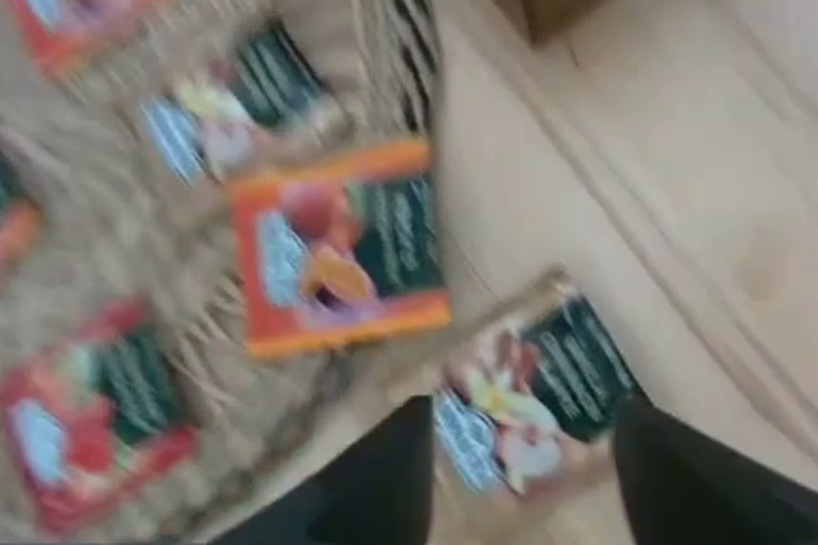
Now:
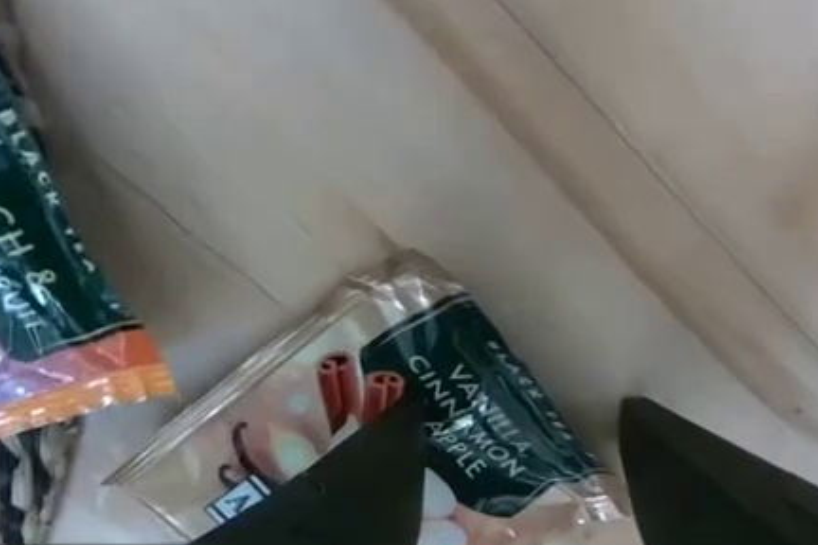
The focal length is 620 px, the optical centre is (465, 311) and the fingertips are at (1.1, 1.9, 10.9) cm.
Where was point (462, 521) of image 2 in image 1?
[560, 441]
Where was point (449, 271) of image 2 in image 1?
[578, 282]
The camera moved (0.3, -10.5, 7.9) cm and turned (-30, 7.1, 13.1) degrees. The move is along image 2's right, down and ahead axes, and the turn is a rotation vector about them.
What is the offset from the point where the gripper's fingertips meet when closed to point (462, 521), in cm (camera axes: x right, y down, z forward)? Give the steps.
Match in image 1: (560, 441)
Lens distortion: small
Corrected for the turn = (560, 441) rotated by (30, -7.1, -13.1) degrees = (472, 93)
Disparity in y = 93 - 521 = -428 px
Pixels from centre = 93 - 311 = -218 px
Depth = (focal length * move down - pixels from centre * move ahead) / disparity = (620 * (-10.5) - (-218) * 7.9) / (-428) = (-6510 - (-1722.2)) / (-428) = -4787.8 / (-428) = 11.2 cm
Right of the camera = (x - centre x) * depth / focal length = (462 - 465) * 11.2 / 620 = -0.1 cm
Down from the camera = (y - centre y) * depth / focal length = (521 - 311) * 11.2 / 620 = 3.8 cm
From the fingertips = (right, down, depth) - fingertips = (-0.1, 3.8, 11.2) - (1.1, 1.9, 10.9) = (-1.2, 1.9, 0.3) cm
If I closed now, would that point be between the fingertips? no
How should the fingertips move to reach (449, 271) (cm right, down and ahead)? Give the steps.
Match in image 1: (578, 282)
Lens distortion: small
Corrected for the turn = (578, 282) rotated by (30, -7.1, -13.1) degrees = (460, -103)
Disparity in y = -103 - 271 = -374 px
Pixels from centre = -103 - 311 = -414 px
Depth = (focal length * move down - pixels from centre * move ahead) / disparity = (620 * (-10.5) - (-414) * 7.9) / (-374) = (-6510 - (-3270.6)) / (-374) = -3239.4 / (-374) = 8.7 cm
Right of the camera = (x - centre x) * depth / focal length = (449 - 465) * 8.7 / 620 = -0.2 cm
Down from the camera = (y - centre y) * depth / focal length = (271 - 311) * 8.7 / 620 = -0.6 cm
From the fingertips = (right, down, depth) - fingertips = (-0.2, -0.6, 8.7) - (1.1, 1.9, 10.9) = (-1.3, -2.5, -2.2) cm
If I closed now, would that point be between the fingertips? no
